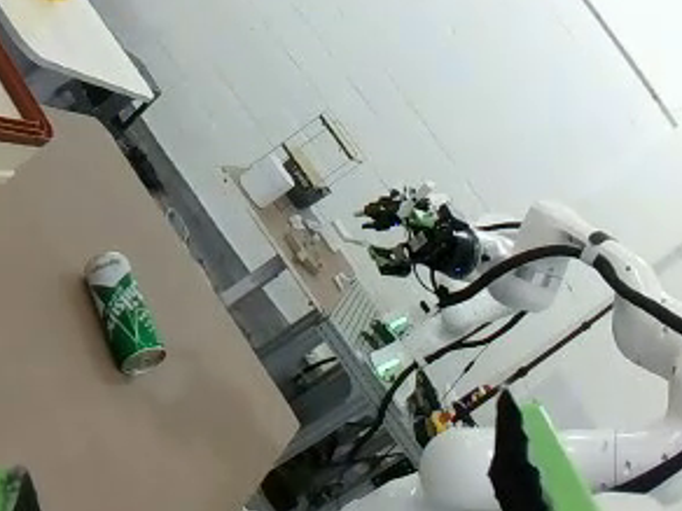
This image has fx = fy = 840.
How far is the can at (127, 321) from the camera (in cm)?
95.1
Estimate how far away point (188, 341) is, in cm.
111.6
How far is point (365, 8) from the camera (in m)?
4.74
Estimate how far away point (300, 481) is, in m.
3.25
